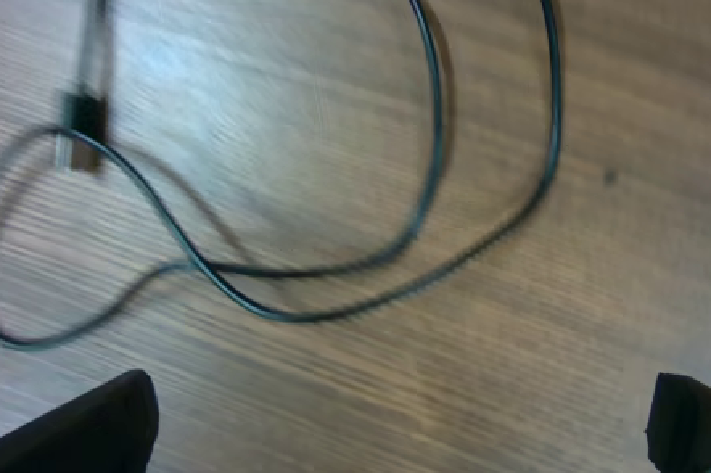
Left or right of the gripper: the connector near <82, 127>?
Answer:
Left.
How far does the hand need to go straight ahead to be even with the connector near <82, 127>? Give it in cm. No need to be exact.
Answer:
Approximately 12 cm.
